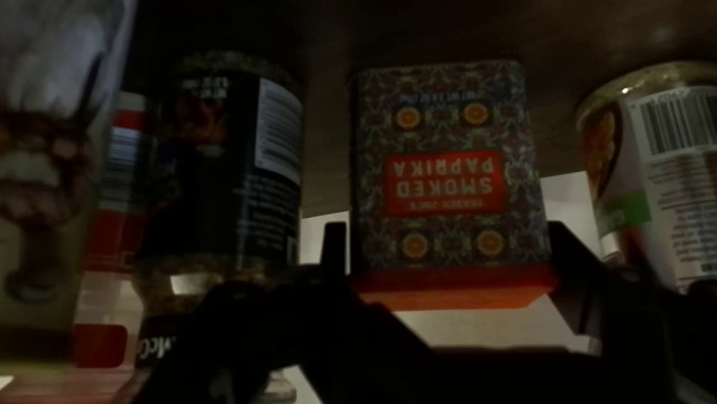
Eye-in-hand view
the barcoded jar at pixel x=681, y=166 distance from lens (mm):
155
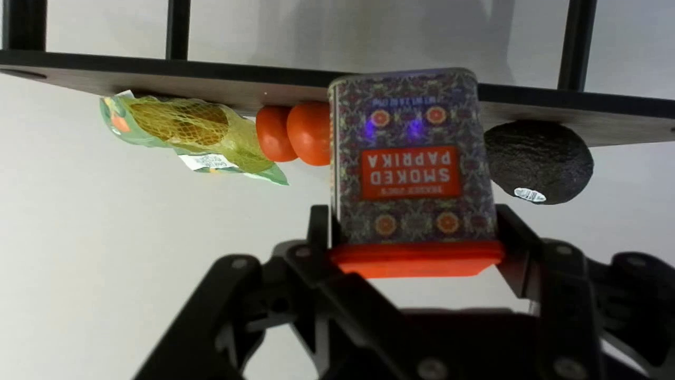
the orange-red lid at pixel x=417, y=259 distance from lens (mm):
135
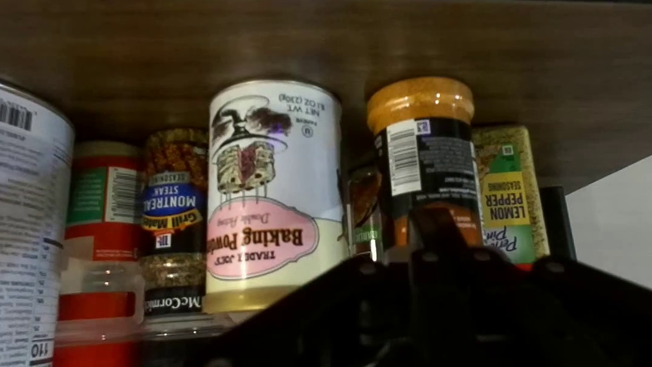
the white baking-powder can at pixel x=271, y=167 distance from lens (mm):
191
